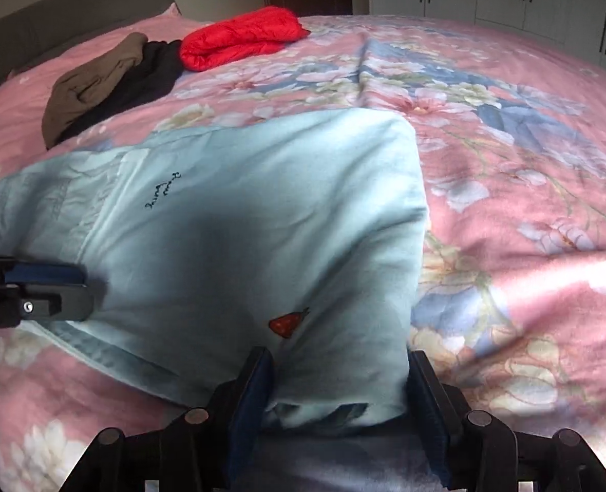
What is the distance between the camera and the spot at pixel [264, 227]?
15.3 cm
How big is the depth gap between the spot at pixel [195, 321] and the spot at pixel [524, 412]?
5.0 cm
please estimate depth for the spot at pixel [423, 22]
88.6 cm
How far away does the spot at pixel [546, 398] sit from the point where this was shot?
7.4 cm
Is the spot at pixel [315, 382] more than 20 cm from where the picture was taken? Reply YES or NO.
NO
